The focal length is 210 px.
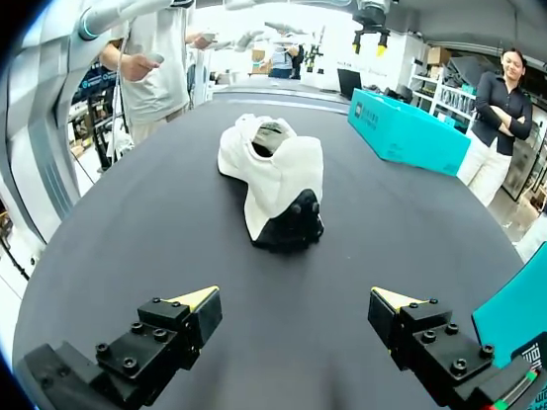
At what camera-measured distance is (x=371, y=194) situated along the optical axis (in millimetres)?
338

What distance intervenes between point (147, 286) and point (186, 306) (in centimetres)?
14.6

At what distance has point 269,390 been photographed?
0.378ft

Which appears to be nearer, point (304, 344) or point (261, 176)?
point (304, 344)

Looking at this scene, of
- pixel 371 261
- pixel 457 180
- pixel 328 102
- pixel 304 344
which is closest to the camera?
pixel 304 344

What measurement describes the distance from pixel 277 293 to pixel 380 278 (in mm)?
119

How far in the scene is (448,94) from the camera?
223.3cm

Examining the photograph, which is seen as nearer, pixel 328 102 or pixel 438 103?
pixel 328 102

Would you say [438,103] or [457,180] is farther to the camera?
[438,103]

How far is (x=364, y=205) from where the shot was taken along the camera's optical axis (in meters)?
0.309

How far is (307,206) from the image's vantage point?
0.643 feet

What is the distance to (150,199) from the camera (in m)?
0.295

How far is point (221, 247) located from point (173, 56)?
0.926 metres

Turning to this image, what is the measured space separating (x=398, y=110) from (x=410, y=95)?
14.217 ft

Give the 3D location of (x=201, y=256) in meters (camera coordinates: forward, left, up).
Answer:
(0.220, 0.082, -0.057)

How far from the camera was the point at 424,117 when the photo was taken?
60.2 cm

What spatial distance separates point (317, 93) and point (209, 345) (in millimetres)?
1634

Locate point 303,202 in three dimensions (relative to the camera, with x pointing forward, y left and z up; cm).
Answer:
(19.4, -2.8, 0.3)

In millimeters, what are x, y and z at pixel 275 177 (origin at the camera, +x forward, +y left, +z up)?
(200, -2, 27)

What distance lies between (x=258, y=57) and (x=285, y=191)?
445.2 centimetres

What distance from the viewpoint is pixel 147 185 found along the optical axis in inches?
12.83

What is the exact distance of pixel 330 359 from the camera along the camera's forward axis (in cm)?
13.7

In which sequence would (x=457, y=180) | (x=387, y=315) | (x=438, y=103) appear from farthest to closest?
(x=438, y=103)
(x=457, y=180)
(x=387, y=315)
